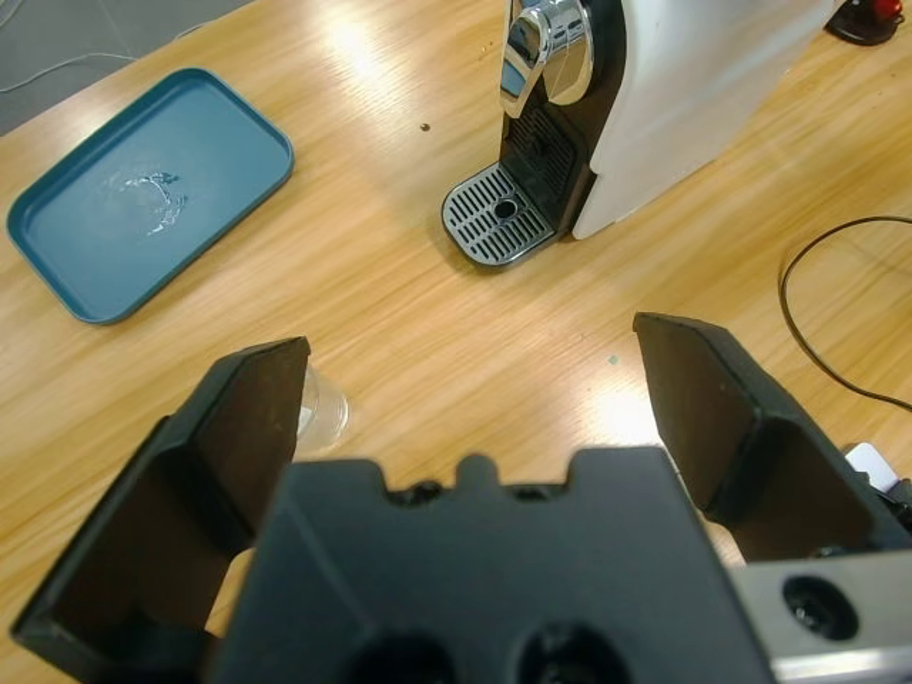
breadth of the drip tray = 2.8 inches
